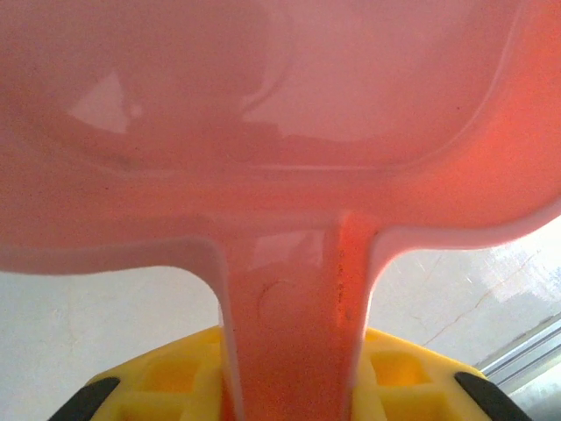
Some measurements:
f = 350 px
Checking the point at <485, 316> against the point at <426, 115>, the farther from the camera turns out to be the point at <485, 316>.
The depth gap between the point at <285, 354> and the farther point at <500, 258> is 112 millimeters.
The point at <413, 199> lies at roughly 73 millimeters from the camera.
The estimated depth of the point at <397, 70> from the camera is 87 millimeters.
